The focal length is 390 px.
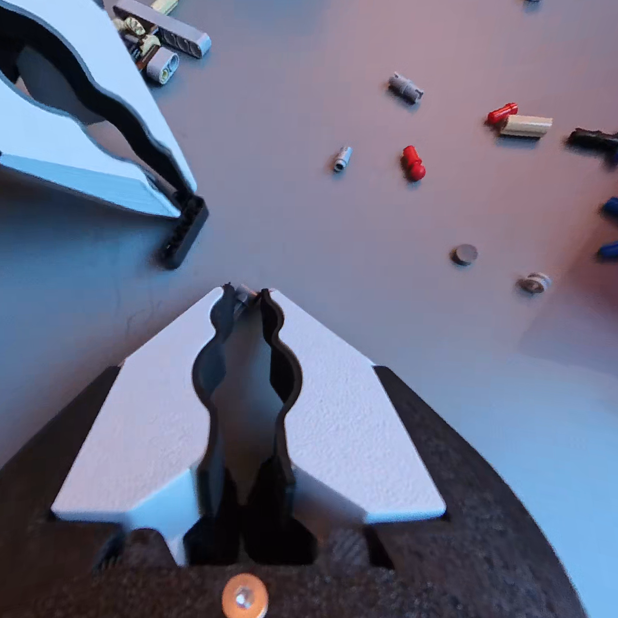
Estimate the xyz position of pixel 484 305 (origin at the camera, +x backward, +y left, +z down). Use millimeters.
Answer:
(-157, -63, -1)

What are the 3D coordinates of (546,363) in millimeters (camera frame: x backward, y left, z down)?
(-151, -82, 20)

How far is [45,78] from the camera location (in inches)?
5.49

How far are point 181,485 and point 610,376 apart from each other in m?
0.152

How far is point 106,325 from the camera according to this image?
14.8cm

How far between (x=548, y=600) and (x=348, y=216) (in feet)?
0.448

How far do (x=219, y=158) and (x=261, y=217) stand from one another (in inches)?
1.43

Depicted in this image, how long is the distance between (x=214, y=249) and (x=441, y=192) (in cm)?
9.6

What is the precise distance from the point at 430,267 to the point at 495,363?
0.042m

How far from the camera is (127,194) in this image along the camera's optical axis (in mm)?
137

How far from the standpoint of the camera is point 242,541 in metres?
0.127

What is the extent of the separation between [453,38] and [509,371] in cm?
15.3

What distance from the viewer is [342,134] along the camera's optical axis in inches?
7.09

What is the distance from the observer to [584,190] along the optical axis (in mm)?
173

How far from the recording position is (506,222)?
16.8 cm

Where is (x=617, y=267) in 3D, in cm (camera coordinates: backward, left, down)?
(-16.3, -11.1, -1.4)

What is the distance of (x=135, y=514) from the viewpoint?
5.8 cm

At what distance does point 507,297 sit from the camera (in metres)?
0.158
